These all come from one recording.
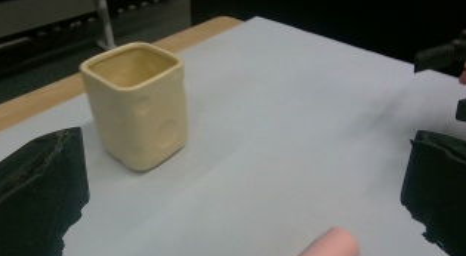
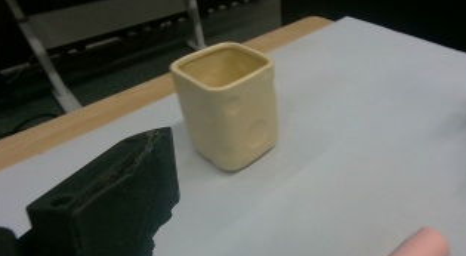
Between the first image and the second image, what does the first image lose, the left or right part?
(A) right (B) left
B
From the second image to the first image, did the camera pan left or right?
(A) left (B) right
B
